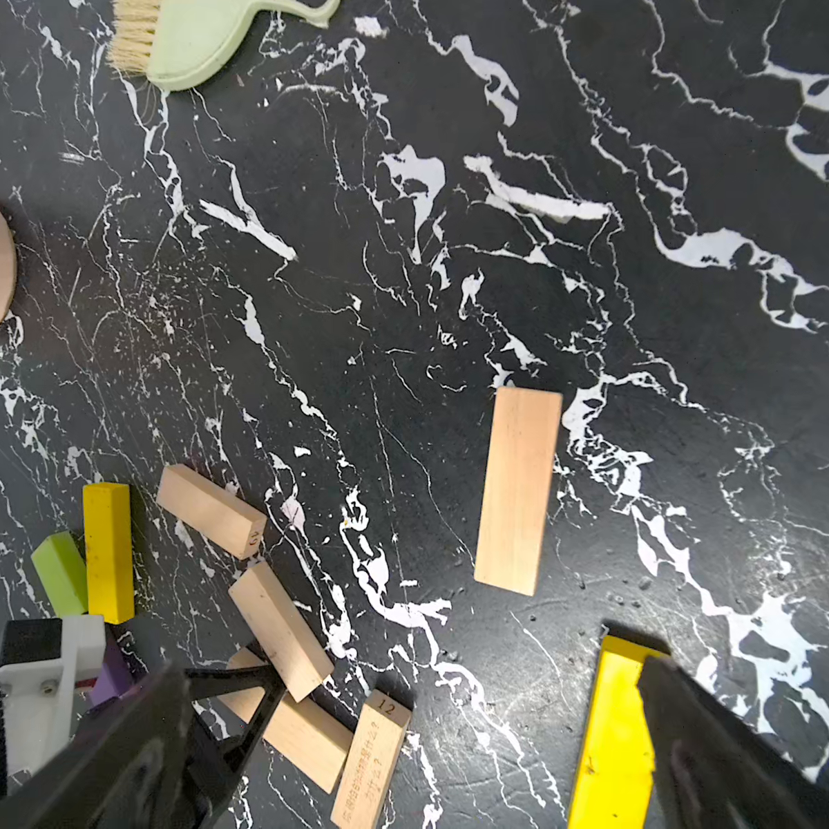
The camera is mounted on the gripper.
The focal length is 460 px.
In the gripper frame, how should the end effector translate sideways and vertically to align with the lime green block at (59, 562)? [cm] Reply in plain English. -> It's 26.8 cm left and 15.3 cm down.
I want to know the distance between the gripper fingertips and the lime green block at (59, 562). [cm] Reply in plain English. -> My estimate: 36.6 cm.
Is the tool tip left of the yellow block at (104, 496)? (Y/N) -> N.
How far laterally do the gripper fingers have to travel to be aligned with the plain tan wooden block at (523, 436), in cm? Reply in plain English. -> Something like 4.7 cm right.
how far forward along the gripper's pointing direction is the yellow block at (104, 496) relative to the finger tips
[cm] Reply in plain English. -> Estimated 20.0 cm.
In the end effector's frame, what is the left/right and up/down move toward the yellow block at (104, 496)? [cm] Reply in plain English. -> Move 21.9 cm left and 9.9 cm down.
